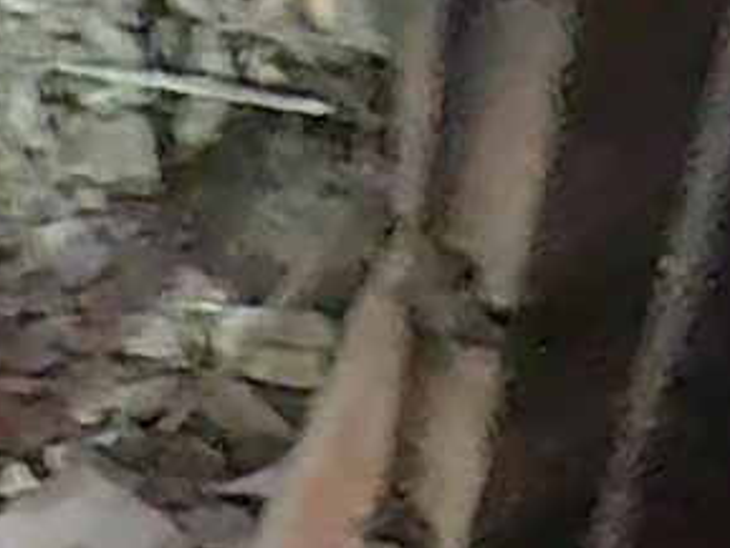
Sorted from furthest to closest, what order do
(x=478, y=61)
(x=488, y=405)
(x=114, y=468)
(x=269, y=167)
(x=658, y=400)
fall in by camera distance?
(x=269, y=167) > (x=114, y=468) > (x=488, y=405) > (x=478, y=61) > (x=658, y=400)

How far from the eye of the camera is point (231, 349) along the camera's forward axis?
2.019 meters

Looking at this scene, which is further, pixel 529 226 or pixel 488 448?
pixel 488 448

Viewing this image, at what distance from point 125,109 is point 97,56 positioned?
95 millimetres

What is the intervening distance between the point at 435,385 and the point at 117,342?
1259mm

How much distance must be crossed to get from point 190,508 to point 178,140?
0.721 m

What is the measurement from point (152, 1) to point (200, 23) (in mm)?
82

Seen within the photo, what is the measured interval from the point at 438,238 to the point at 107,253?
141.4cm

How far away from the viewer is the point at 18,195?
2.208 metres

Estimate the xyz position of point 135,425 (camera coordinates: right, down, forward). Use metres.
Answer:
(-0.295, 0.194, 1.942)

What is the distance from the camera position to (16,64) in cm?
234.0

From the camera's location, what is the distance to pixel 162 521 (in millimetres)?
1822

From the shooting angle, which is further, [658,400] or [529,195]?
[529,195]

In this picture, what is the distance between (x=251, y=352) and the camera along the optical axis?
199.5 centimetres

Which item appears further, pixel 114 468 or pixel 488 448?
pixel 114 468

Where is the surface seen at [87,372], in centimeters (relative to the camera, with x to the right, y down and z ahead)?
(-36.9, 13.0, 201.1)

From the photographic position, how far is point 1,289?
207.9cm

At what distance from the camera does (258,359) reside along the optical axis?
1.975 m

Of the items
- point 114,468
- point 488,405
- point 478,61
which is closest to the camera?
point 478,61

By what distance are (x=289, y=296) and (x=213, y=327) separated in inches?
4.67

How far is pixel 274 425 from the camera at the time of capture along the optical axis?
189.9 centimetres

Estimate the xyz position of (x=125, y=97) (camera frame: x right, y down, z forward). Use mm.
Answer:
(-370, -272, 2356)

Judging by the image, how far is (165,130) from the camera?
2.370m
